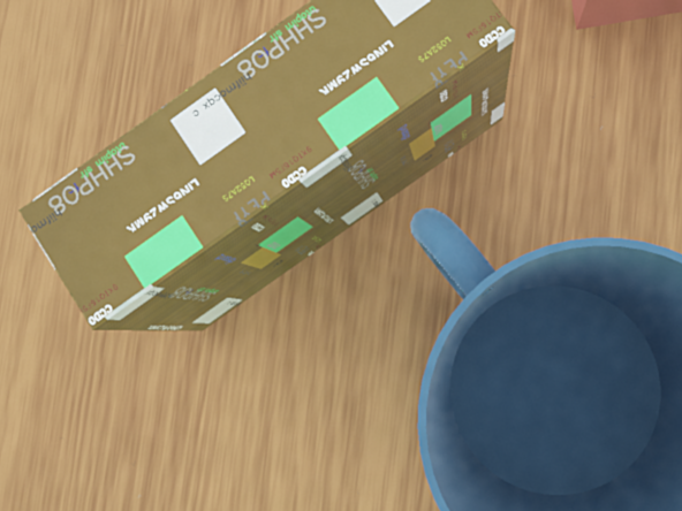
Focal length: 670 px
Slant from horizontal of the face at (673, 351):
88 degrees
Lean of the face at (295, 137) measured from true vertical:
90 degrees
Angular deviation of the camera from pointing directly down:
13 degrees
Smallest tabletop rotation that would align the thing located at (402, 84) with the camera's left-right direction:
34 degrees
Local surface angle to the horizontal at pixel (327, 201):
90 degrees
